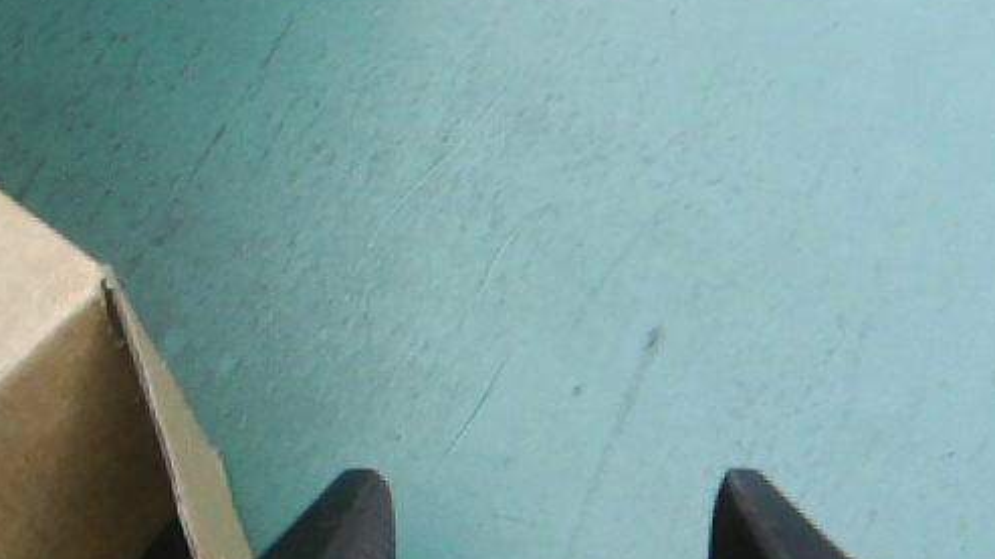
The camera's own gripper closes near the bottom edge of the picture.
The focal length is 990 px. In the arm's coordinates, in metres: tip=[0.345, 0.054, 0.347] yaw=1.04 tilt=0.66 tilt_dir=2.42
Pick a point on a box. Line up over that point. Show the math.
Box: at (51, 446)
Spot straight below the gripper: (430, 556)
Error right in the picture ≈ -0.087 m
Error up in the picture ≈ 0.020 m
Picture right, in the arm's axes = (cos(yaw), sin(yaw)) = (cos(1.04), sin(1.04)) = (0.506, 0.862)
Picture up, in the arm's axes = (-sin(yaw), cos(yaw)) = (-0.862, 0.506)
Move = error right * picture right + error up * picture up = -0.087 * (0.506, 0.862) + 0.020 * (-0.862, 0.506) = (-0.061, -0.065) m
New position = tip + move = (0.345, 0.054) + (-0.061, -0.065) = (0.284, -0.011) m
Length of the move = sqrt((-0.061)^2 + (-0.065)^2) = 0.089 m
Lined up to begin with (within 0.02 m)? 0.089 >= 0.02, so no
